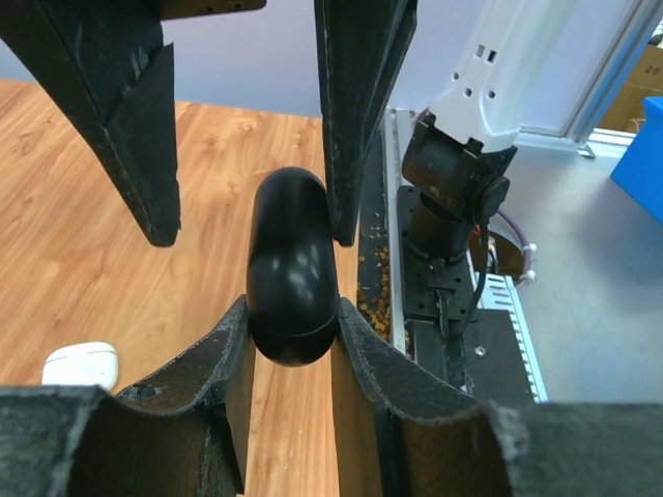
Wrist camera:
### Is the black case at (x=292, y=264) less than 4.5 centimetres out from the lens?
No

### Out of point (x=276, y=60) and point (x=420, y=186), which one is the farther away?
point (x=276, y=60)

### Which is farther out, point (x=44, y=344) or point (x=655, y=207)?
point (x=655, y=207)

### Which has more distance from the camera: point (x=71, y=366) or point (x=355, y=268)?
point (x=355, y=268)

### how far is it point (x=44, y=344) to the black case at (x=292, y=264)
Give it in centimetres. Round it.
34

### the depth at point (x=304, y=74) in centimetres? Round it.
68

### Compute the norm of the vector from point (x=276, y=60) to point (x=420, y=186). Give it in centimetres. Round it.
38

